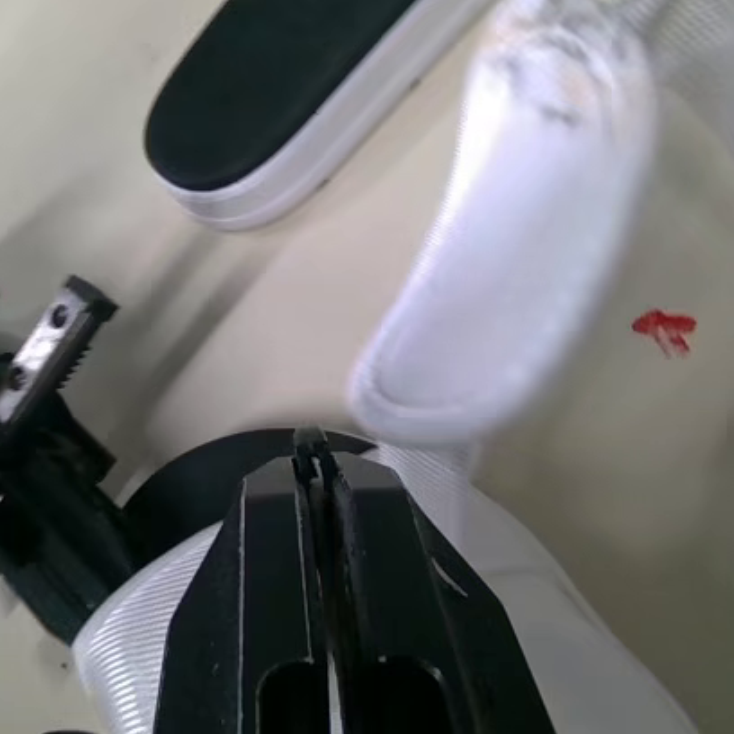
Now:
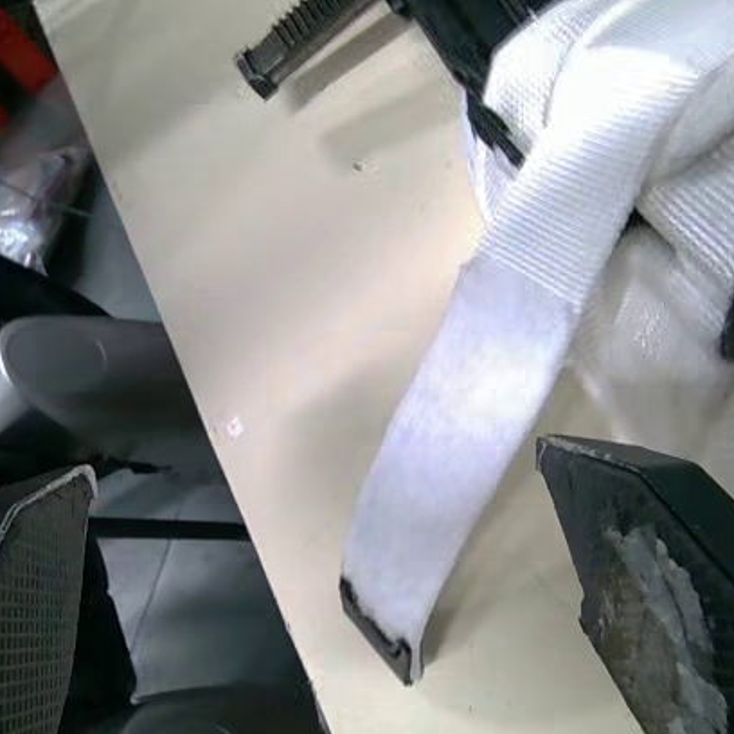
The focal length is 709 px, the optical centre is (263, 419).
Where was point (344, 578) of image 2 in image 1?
out of view
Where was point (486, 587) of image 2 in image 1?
out of view
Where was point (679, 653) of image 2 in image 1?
on the gripper
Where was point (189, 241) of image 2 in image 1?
out of view
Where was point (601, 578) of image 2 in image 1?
on the gripper
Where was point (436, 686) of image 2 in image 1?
out of view
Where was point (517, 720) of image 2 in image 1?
out of view
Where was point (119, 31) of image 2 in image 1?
out of view
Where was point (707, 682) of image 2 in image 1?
on the gripper
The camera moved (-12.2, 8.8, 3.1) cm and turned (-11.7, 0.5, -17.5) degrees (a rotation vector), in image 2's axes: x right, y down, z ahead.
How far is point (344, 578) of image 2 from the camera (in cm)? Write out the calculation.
Match in image 1: out of view, so can't triangulate
Depth by eye ≈ 16.8 cm
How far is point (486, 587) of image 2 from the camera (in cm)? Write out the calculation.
Match in image 1: out of view, so can't triangulate
Depth by eye ≈ 15.9 cm
